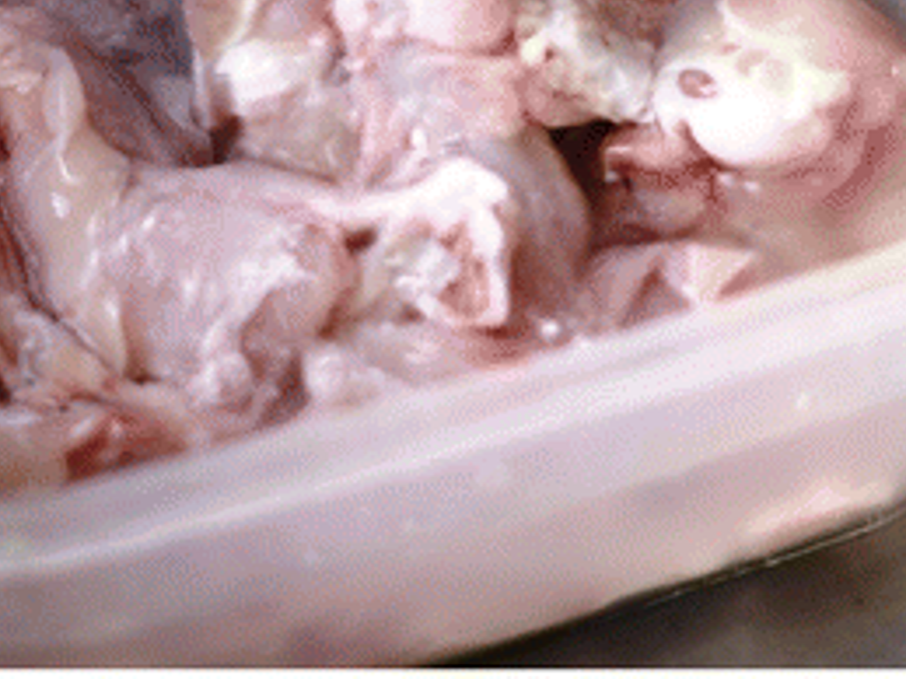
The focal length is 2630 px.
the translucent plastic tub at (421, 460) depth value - 36.9 cm.
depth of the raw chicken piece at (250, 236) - 40.3 cm.
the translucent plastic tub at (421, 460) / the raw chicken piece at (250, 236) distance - 5.1 cm.
